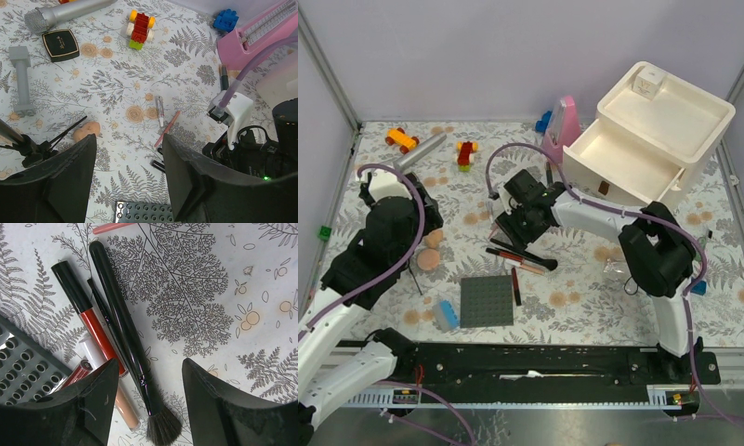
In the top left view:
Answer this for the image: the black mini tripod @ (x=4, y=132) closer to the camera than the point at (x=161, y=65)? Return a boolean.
True

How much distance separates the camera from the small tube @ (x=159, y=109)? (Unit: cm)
I'd estimate 45 cm.

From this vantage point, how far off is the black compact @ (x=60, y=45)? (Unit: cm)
Roughly 41 cm.

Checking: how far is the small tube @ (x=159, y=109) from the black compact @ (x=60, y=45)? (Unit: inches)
approx 10 in

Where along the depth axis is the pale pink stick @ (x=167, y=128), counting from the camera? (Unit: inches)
18 in or so.

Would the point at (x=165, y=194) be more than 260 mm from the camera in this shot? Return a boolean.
True

